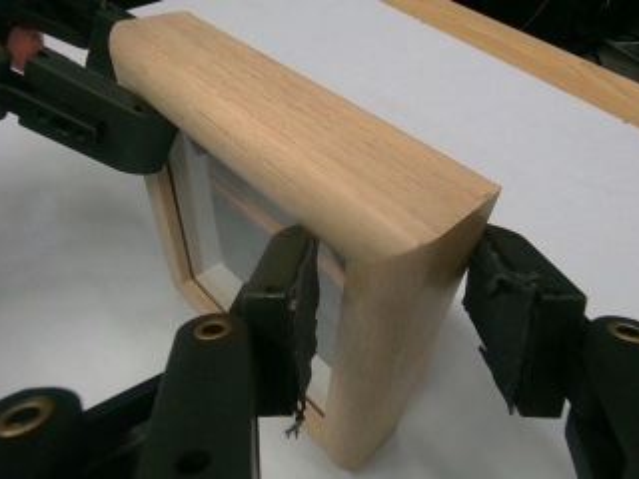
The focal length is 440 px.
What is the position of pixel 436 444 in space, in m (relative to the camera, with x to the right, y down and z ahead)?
(0.046, 0.080, 0.166)

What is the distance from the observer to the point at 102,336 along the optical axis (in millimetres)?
205

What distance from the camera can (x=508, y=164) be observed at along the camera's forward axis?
26.7cm

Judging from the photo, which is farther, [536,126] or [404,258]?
[536,126]

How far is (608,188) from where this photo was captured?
0.815ft

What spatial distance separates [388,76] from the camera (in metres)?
0.339

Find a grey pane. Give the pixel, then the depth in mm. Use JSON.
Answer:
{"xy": [228, 226], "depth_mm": 146}

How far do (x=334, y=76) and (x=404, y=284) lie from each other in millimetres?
300

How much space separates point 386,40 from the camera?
376 mm

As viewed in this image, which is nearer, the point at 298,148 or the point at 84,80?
the point at 298,148

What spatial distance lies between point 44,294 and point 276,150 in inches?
7.55

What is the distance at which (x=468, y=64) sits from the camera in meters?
0.347

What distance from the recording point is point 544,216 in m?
0.237

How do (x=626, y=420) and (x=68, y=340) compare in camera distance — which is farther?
(x=68, y=340)

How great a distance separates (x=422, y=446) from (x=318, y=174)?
0.434ft

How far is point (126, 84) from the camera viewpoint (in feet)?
0.413

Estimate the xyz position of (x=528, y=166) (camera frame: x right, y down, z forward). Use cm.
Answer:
(13.2, -4.6, 26.4)

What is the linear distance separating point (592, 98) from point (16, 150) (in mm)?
430
